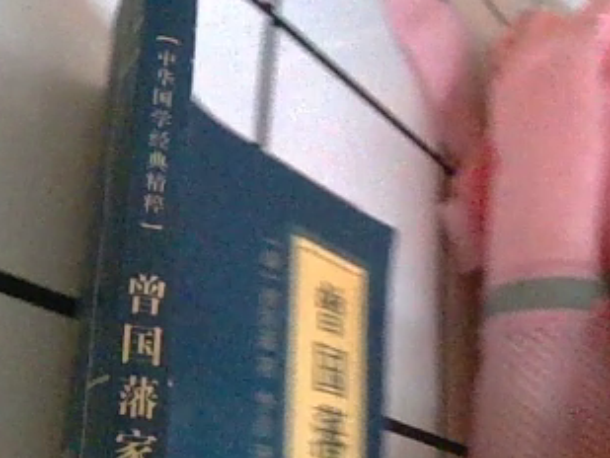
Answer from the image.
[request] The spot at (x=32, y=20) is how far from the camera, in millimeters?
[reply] I'd say 149 mm.
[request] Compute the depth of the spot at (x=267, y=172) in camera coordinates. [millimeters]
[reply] Estimated at 188 mm.
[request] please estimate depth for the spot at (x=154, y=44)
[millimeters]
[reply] 124 mm.
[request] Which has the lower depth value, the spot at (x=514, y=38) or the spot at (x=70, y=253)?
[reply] It looks like the spot at (x=70, y=253) is nearer.
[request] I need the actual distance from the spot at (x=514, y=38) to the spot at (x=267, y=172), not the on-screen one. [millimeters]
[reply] Close to 166 mm.
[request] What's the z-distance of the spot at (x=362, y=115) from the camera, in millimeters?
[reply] Maybe 249 mm.
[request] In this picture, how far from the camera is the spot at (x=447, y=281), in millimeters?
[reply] Close to 276 mm.
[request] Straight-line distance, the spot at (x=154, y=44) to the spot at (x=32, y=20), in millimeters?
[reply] 40 mm or so.
